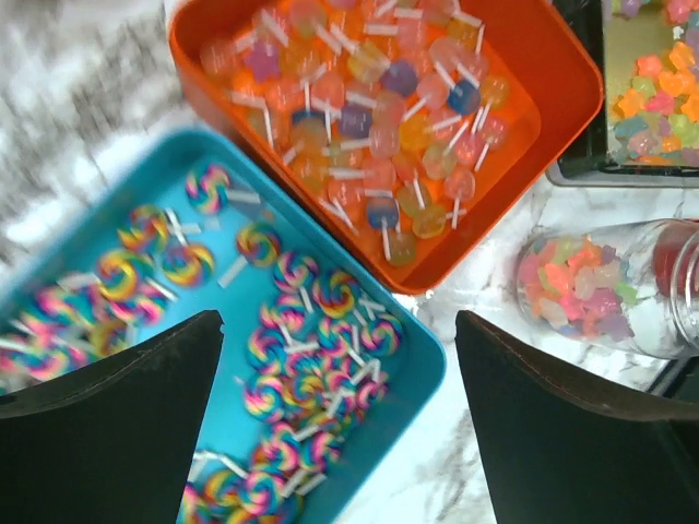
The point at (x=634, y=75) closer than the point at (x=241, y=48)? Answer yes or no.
No.
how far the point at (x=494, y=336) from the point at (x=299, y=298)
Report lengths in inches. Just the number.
6.2
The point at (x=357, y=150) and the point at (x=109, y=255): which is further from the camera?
point at (x=357, y=150)
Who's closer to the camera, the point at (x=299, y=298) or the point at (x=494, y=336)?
point at (x=494, y=336)
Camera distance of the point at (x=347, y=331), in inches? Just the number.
10.2
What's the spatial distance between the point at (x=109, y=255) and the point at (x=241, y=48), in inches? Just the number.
5.4
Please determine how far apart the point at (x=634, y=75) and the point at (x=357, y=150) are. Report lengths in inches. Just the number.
9.1
